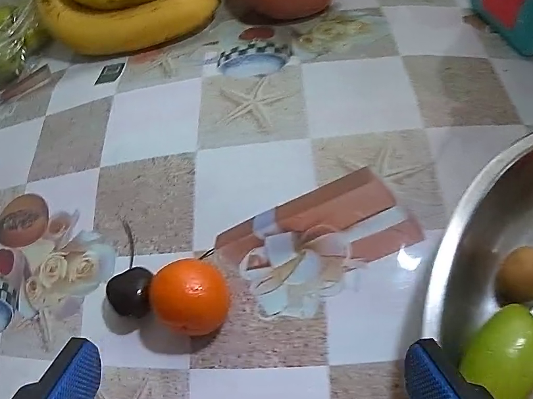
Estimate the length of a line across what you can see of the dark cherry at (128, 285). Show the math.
Actual span ≈ 2.5 cm
Edges: (127, 317), (130, 267)
Apparent span = √((130 - 127)² + (317 - 267)²) = 50 px
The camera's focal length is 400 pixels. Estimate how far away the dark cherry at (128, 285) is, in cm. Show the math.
Distance = focal length · actual span / apparent span = 400 · 2.5 / 50 = 20.0 cm
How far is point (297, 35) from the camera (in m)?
0.26
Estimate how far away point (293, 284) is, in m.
0.19
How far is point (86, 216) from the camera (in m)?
0.24
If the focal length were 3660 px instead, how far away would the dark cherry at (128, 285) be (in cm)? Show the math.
Distance = focal length · actual span / apparent span = 3660 · 2.5 / 50 = 183.0 cm
